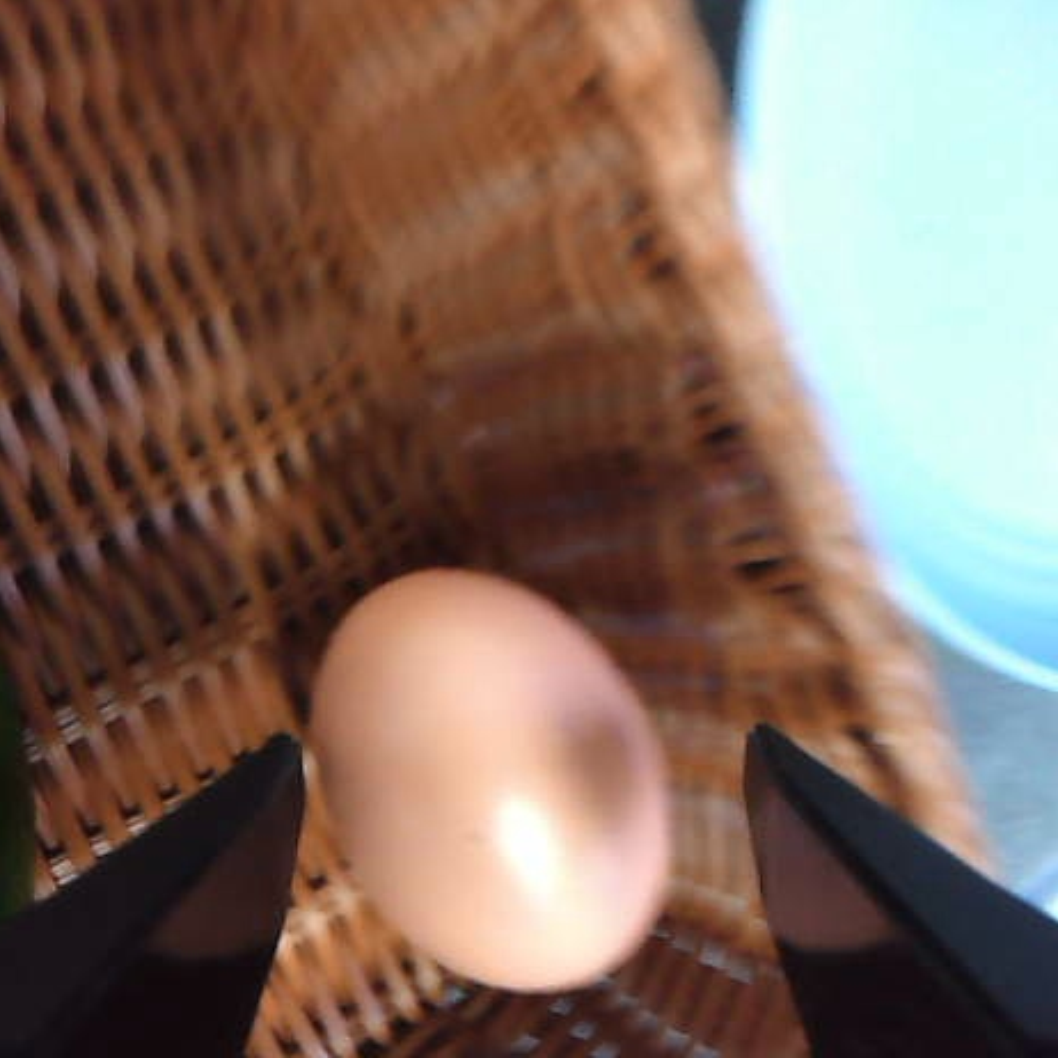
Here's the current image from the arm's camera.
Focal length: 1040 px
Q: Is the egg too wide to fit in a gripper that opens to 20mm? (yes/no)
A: Yes.
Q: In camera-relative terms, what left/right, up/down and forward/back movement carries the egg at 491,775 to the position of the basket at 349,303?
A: Left 23mm, up 63mm, forward 29mm.
